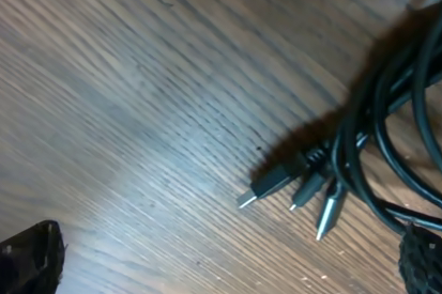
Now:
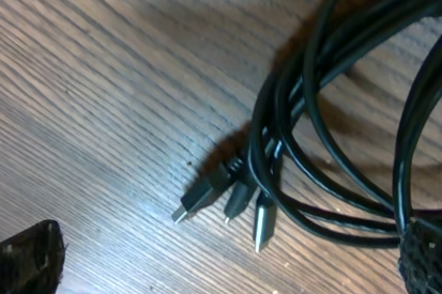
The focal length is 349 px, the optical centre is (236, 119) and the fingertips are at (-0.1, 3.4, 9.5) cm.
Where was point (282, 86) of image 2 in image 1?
[385, 80]
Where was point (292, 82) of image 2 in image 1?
[397, 77]
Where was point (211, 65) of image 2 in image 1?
[300, 51]
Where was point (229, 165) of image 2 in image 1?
[308, 155]
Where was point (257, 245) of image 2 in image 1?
[319, 234]
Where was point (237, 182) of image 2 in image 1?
[314, 173]
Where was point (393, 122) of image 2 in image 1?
out of view
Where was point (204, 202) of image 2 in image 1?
[274, 190]
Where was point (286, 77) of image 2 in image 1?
[391, 71]
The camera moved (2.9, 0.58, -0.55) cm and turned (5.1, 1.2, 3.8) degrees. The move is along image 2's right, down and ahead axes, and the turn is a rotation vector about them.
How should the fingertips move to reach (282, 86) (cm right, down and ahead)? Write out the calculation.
In image 1: (385, 80)
Lens distortion: small
Without the rotation = (385, 80) rotated by (-5.1, -1.2, -3.8) degrees = (374, 102)
Disparity in x = 374 − 282 = 92 px
Pixels from centre = 374 − 236 = 138 px
Depth = (focal length × move right − pixels from centre × move ahead) / disparity = (349 × 2.9 − 138 × (-0.55)) / 92 = (1012.1 − (-75.9)) / 92 = 1088 / 92 = 11.8 cm
Right of the camera = (x − centre x) × depth / focal length = (282 − 236) × 11.8 / 349 = 1.6 cm
Down from the camera = (y − centre y) × depth / focal length = (86 − 119) × 11.8 / 349 = -1.1 cm
From the fingertips = (right, down, depth) − fingertips = (1.6, -1.1, 11.8) − (-0.1, 3.4, 9.5) = (1.7, -4.5, 2.3) cm
If I closed now, would that point be between the fingertips? no
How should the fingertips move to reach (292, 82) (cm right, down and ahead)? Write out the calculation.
In image 1: (397, 77)
Lens distortion: small
Without the rotation = (397, 77) rotated by (-5.1, -1.2, -3.8) degrees = (385, 98)
Disparity in x = 385 − 292 = 93 px
Pixels from centre = 385 − 236 = 149 px
Depth = (focal length × move right − pixels from centre × move ahead) / disparity = (349 × 2.9 − 149 × (-0.55)) / 93 = (1012.1 − (-81.95)) / 93 = 1094.05 / 93 = 11.8 cm
Right of the camera = (x − centre x) × depth / focal length = (292 − 236) × 11.8 / 349 = 1.9 cm
Down from the camera = (y − centre y) × depth / focal length = (82 − 119) × 11.8 / 349 = -1.3 cm
From the fingertips = (right, down, depth) − fingertips = (1.9, -1.3, 11.8) − (-0.1, 3.4, 9.5) = (2.0, -4.7, 2.3) cm
If I closed now, would that point be between the fingertips? no
